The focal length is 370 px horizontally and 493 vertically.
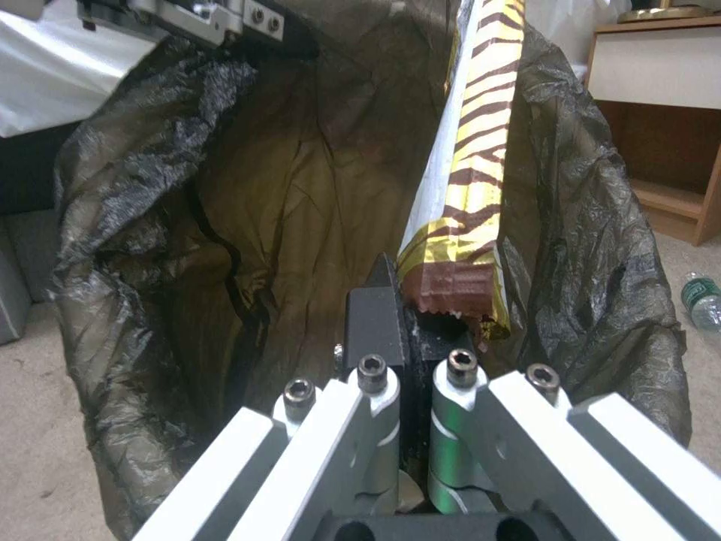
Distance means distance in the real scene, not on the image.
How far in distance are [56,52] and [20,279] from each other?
528 mm

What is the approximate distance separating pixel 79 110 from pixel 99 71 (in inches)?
3.34

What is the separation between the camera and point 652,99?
1002 millimetres

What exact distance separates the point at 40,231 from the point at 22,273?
0.10 m

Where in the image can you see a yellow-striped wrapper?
(469, 188)

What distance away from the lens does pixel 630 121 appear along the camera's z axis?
1.17m

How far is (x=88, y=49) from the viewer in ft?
1.88

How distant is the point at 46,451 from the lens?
55.8 cm

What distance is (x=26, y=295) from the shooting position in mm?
882

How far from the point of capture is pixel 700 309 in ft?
2.38

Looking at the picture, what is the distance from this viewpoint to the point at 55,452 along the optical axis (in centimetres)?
55.5

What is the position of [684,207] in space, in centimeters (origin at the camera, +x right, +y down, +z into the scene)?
(93.9, -14.1, 105.0)

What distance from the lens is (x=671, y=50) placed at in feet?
3.09

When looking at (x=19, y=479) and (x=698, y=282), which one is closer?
(x=19, y=479)

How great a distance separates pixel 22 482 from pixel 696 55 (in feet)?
4.96

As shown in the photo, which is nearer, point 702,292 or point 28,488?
point 28,488

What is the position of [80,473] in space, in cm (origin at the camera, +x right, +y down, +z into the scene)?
(-40.8, 22.0, 52.5)

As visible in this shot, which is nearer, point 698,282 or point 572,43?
point 698,282
